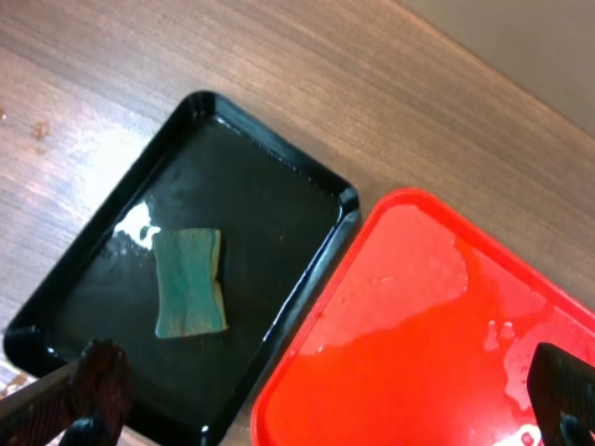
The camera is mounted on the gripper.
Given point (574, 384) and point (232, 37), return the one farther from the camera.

point (232, 37)

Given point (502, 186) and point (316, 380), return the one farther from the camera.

point (502, 186)

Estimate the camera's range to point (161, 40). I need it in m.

0.41

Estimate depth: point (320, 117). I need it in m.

0.42

